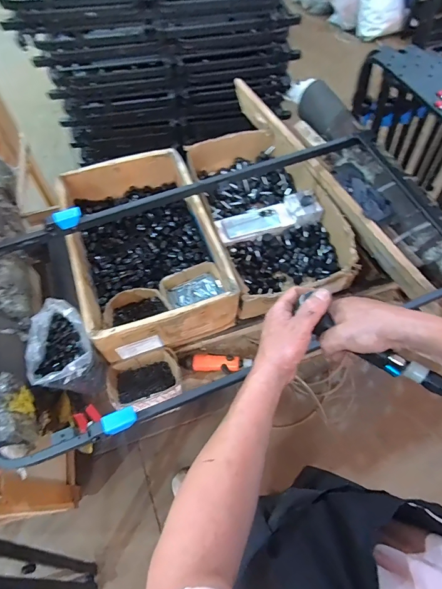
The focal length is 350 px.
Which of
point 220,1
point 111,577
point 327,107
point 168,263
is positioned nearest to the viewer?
point 168,263

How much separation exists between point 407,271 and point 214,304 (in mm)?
464

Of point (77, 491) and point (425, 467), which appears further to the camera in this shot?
point (425, 467)

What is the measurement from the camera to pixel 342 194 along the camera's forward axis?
95.2 centimetres

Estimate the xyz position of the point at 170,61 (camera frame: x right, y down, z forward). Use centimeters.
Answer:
(-20.8, -96.0, 144.4)

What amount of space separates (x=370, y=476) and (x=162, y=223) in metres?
1.338

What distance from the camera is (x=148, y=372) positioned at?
0.905m

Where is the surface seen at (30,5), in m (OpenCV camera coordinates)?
(-0.728, -1.108, 1.333)

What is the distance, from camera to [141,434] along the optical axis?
1.399 m

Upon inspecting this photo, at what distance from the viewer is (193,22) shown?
58.46 inches

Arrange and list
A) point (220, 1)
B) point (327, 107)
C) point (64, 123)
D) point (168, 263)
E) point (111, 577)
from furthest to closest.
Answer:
point (64, 123)
point (220, 1)
point (111, 577)
point (327, 107)
point (168, 263)

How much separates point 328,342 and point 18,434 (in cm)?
60.0

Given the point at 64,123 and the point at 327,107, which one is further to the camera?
the point at 64,123

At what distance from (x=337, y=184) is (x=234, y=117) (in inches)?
31.98

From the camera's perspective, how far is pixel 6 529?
119.7 centimetres

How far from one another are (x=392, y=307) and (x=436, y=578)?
0.853 feet

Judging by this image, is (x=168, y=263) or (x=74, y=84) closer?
(x=168, y=263)

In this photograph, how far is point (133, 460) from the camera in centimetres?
137.5

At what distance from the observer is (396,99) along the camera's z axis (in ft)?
3.541

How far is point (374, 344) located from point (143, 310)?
632mm

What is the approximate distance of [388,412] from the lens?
1.532 meters

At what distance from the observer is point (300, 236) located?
1.027 m

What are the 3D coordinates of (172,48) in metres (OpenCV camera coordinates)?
(-0.195, -0.988, 1.410)
